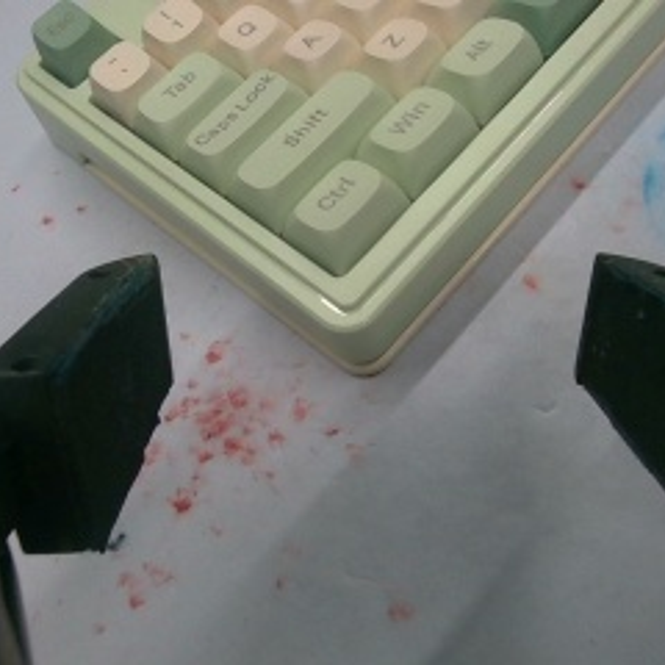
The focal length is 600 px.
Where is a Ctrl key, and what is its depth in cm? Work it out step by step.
Position in the image: (347, 195)
Opposite edges: (308, 250), (380, 177)
Apparent span = √((380 - 308)² + (250 - 177)²) = 103 px
True span ≈ 2.1 cm
Distance from the camera = focal length · true span / apparent span = 600 · 2.1 / 103 = 12.2 cm
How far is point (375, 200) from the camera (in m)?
0.121
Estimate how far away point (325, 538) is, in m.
0.121
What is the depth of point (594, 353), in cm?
10.2
